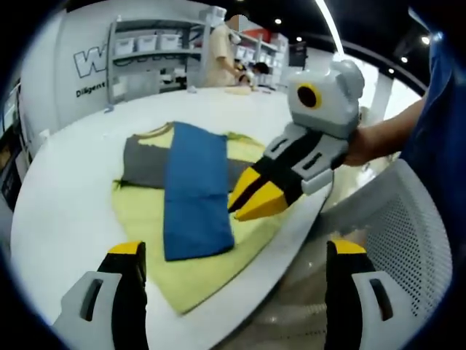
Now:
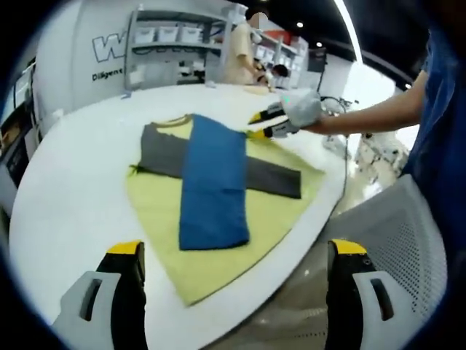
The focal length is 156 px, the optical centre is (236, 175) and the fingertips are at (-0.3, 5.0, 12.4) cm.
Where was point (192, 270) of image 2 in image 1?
[180, 280]
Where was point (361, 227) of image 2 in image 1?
[355, 216]
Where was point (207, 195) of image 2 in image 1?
[190, 203]
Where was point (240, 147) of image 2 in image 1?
[222, 150]
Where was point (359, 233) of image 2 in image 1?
[354, 223]
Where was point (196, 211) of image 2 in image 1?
[179, 221]
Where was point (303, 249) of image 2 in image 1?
[294, 247]
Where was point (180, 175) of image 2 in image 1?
[163, 185]
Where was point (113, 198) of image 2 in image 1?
[100, 215]
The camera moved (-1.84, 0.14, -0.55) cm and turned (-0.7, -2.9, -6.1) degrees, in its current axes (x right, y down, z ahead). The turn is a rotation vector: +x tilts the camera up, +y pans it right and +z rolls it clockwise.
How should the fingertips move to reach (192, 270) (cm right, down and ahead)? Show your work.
Match in image 1: (180, 280)
Lens distortion: too large to triangulate
Depth ≈ 14.8 cm
Right of the camera ≈ -5.0 cm
Down from the camera ≈ 10.8 cm
From the fingertips = (right, down, depth) − fingertips = (-5.0, 10.8, 14.8) − (-0.3, 5.0, 12.4) = (-4.7, 5.8, 2.4) cm
Is that point where the fingertips would close? no
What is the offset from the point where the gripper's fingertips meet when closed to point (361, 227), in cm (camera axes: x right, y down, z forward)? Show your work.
Match in image 1: (355, 216)
Lens distortion: too large to triangulate
Depth ≈ 18.4 cm
Right of the camera ≈ 20.7 cm
Down from the camera ≈ 8.6 cm
From the fingertips = (right, down, depth) − fingertips = (20.7, 8.6, 18.4) − (-0.3, 5.0, 12.4) = (21.0, 3.6, 6.0) cm
Is that point where the fingertips would close? no
